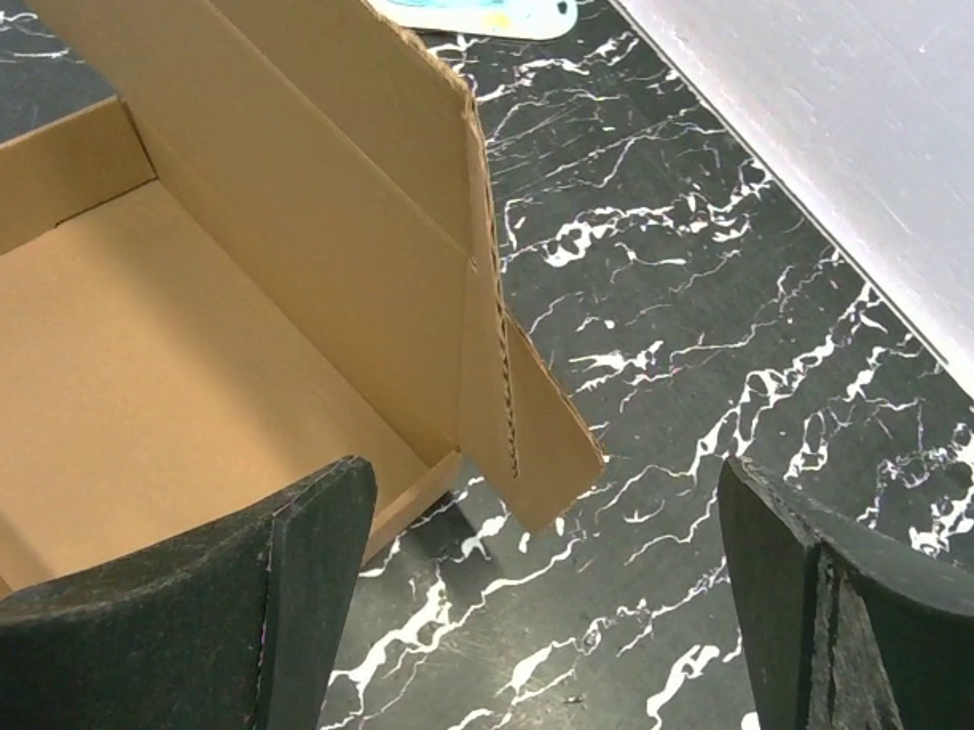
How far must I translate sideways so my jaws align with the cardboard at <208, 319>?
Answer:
19.5 centimeters left
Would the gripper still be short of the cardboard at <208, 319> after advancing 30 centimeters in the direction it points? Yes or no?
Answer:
No
